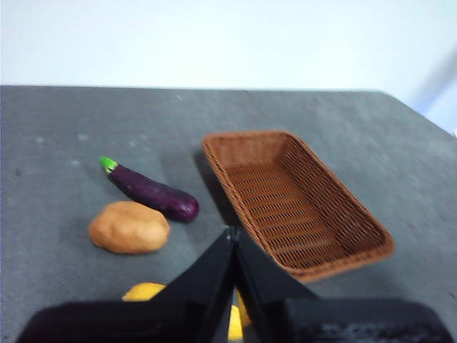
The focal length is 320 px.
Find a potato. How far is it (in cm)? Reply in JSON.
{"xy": [127, 226], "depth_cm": 37.2}
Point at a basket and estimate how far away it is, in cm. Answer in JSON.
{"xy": [290, 203], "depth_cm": 53.9}
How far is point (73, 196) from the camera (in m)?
0.459
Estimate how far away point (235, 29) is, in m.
0.747
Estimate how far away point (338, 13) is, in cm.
81.9
